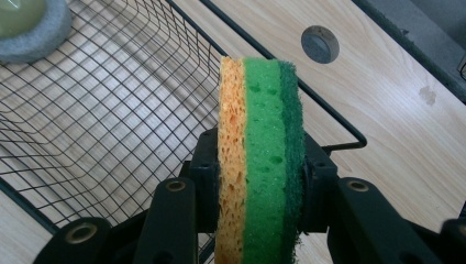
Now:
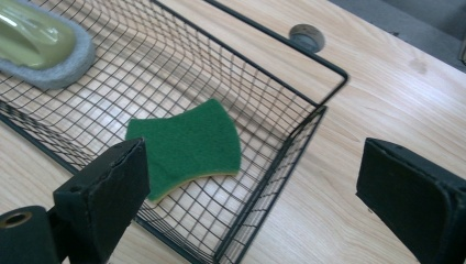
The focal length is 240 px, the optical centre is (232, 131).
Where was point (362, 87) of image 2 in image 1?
[365, 111]
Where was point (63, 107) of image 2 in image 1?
[26, 88]
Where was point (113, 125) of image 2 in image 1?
[87, 120]
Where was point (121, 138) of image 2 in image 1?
[95, 135]
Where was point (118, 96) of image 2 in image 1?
[96, 83]
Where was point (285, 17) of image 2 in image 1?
[301, 13]
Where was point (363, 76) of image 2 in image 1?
[369, 98]
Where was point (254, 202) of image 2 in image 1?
hidden
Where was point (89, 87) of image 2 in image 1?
[61, 67]
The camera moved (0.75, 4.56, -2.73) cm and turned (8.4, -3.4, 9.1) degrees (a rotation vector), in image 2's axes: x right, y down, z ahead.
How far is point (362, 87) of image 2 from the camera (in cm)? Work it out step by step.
Same point in image 1: (365, 111)
Lens distortion: small
Corrected for the turn = (365, 111) rotated by (-8.4, 3.4, -9.1) degrees = (381, 124)
Disparity in y = 124 − 87 = 37 px
Pixels from centre = 124 − 131 = -7 px
Depth = (focal length × move down − pixels from centre × move ahead) ÷ disparity = (240 × 4.56 − (-7) × (-2.73)) ÷ 37 = (1094.4 − 19.11) ÷ 37 = 1075.29 ÷ 37 = 29.1 cm
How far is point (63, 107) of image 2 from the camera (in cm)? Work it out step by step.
Same point in image 1: (26, 88)
Lens distortion: small
Corrected for the turn = (26, 88) rotated by (-8.4, 3.4, -9.1) degrees = (49, 155)
Disparity in y = 155 − 107 = 48 px
Pixels from centre = 155 − 131 = 24 px
Depth = (focal length × move down − pixels from centre × move ahead) ÷ disparity = (240 × 4.56 − 24 × (-2.73)) ÷ 48 = (1094.4 − (-65.52)) ÷ 48 = 1159.92 ÷ 48 = 24.2 cm
